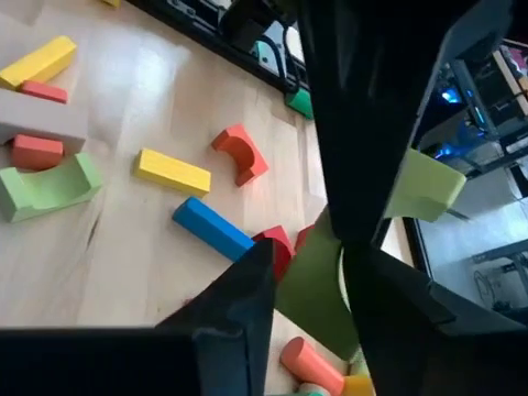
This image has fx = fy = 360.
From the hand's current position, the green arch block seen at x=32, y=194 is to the left.
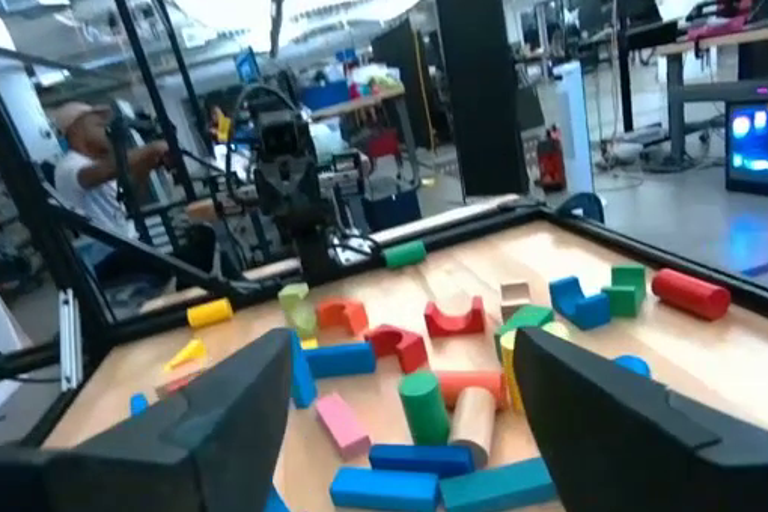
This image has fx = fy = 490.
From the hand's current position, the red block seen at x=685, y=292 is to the right.
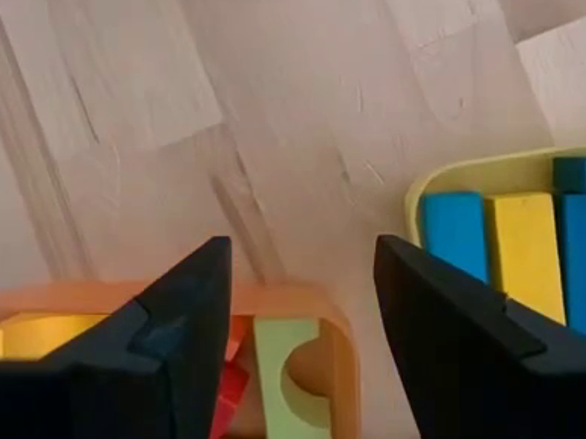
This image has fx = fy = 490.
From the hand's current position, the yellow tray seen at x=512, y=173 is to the right.
